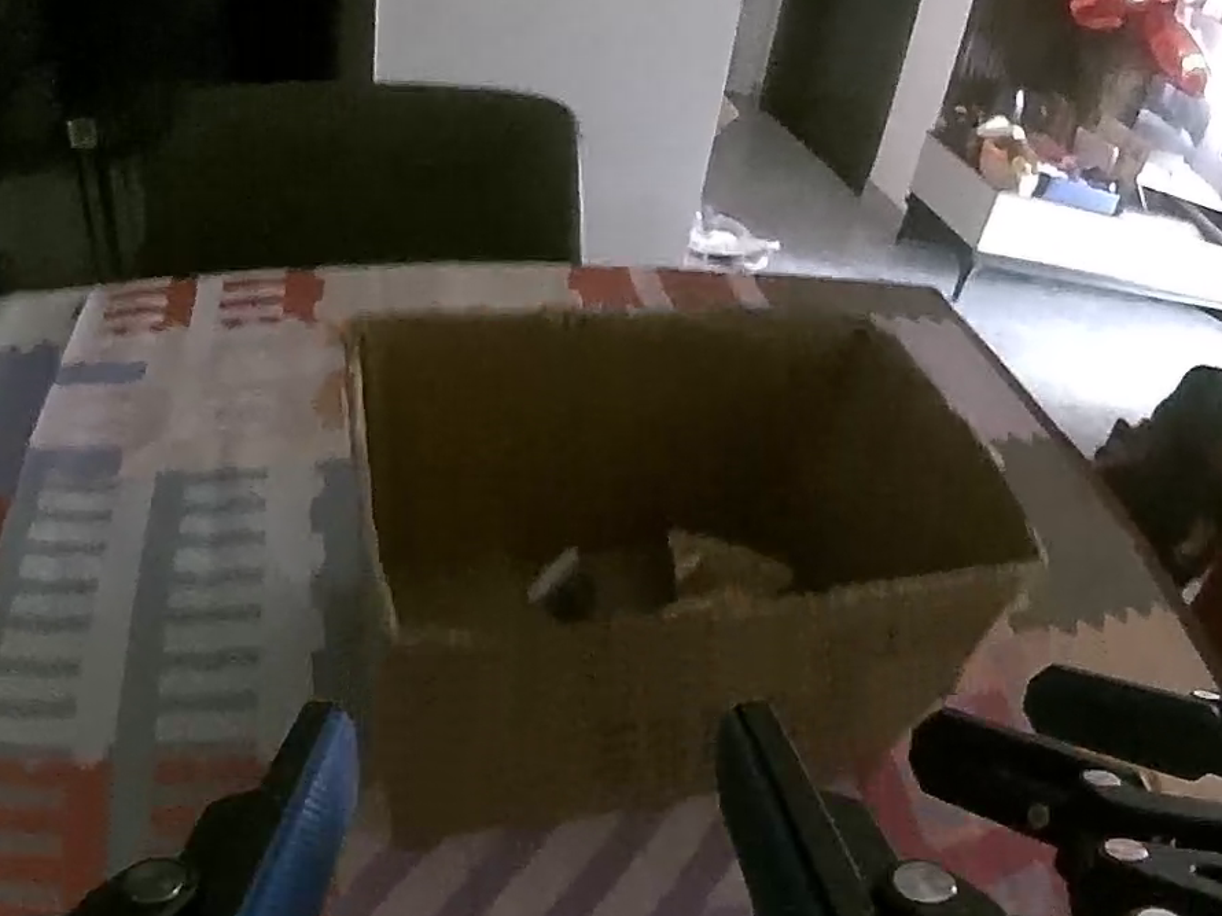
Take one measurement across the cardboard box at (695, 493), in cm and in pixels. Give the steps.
True span ≈ 19.5 cm
Endpoints: (688, 315), (708, 787)
Apparent span = sqrt((708 - 688)^2 + (787 - 315)^2) = 472 px
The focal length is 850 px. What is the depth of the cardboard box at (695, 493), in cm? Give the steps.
Depth = focal length * true span / apparent span = 850 * 19.5 / 472 = 35.1 cm
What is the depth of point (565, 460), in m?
0.381
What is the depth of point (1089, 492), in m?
0.535
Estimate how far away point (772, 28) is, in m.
3.099
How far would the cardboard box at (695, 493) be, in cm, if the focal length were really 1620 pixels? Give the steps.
Depth = focal length * true span / apparent span = 1620 * 19.5 / 472 = 66.9 cm
